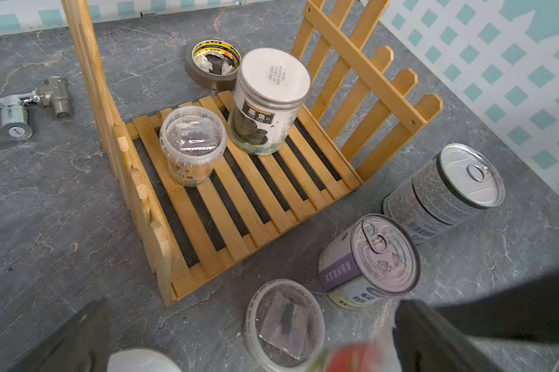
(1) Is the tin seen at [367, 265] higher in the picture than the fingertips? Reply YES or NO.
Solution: YES.
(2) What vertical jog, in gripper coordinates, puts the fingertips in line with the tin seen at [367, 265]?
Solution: 130 mm down.
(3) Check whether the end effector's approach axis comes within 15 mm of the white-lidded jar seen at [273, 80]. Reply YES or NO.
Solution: NO.
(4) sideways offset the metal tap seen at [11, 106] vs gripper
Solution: 279 mm to the left.
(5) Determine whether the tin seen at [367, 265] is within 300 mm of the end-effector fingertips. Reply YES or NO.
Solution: YES.
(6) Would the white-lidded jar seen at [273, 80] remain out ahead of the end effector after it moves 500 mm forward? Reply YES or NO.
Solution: NO.
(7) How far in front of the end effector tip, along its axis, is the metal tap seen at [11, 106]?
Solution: 270 mm.
